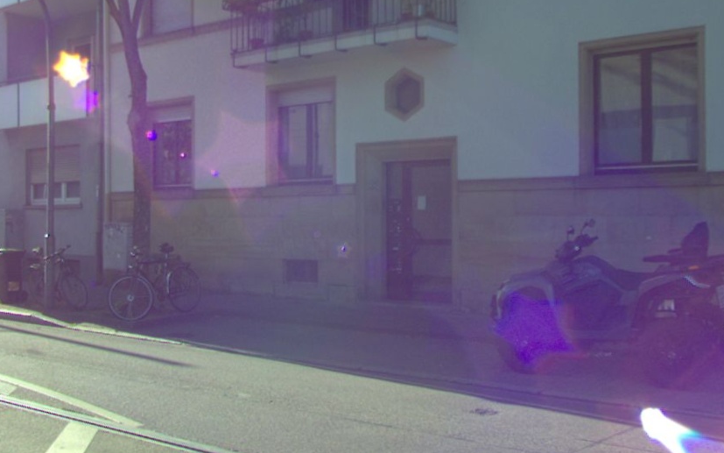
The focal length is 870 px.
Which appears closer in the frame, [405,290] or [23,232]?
[405,290]

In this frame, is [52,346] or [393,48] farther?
[393,48]

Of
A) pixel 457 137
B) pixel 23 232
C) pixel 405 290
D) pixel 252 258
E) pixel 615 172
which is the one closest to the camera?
pixel 615 172

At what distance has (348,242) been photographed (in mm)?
14370

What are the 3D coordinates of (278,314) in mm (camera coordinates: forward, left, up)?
(13802, 1339, -1340)

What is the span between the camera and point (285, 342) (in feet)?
37.6

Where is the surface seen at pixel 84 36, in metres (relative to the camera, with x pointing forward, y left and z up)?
(20.67, 6.80, 4.51)

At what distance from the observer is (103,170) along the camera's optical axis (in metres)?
18.1

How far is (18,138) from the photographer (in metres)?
20.1

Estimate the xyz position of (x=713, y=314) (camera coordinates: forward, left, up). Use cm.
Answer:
(901, -343, -84)

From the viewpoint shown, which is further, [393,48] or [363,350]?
[393,48]

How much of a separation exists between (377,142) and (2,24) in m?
11.7

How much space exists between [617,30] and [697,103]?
4.58 feet

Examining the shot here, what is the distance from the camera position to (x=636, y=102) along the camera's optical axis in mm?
12369

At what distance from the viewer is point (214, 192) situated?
16.2 m

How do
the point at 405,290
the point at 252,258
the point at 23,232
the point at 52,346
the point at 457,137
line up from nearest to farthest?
the point at 52,346 < the point at 457,137 < the point at 405,290 < the point at 252,258 < the point at 23,232

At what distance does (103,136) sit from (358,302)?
24.2 ft

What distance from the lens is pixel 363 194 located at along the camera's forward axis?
1428cm

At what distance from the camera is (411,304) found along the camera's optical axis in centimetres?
1422

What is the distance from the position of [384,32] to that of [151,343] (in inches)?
215

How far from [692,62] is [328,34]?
563 centimetres

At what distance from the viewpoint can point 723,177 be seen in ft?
36.0

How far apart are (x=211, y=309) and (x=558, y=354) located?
719 centimetres
